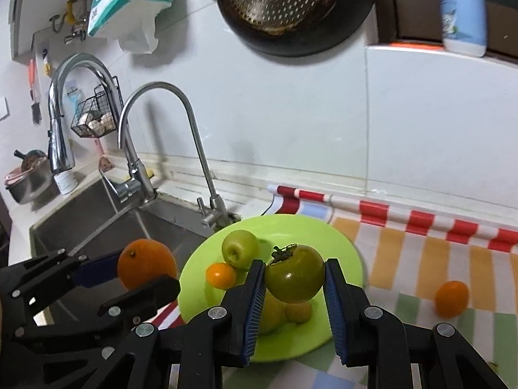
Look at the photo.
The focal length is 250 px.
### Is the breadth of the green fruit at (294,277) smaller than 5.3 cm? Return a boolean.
True

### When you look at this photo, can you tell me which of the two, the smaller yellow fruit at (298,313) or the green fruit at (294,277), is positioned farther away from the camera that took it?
smaller yellow fruit

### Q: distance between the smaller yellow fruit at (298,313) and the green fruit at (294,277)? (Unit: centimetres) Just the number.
13.9

